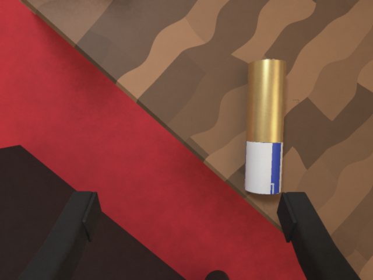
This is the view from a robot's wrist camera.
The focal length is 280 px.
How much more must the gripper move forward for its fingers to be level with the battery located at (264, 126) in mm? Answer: Moving straight along its axis, the tool tip reaches the level of the battery located at (264, 126) after 25 millimeters.
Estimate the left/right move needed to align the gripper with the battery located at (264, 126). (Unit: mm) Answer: The left/right gap between the gripper fingers and the battery located at (264, 126) measures 36 millimeters to the right.
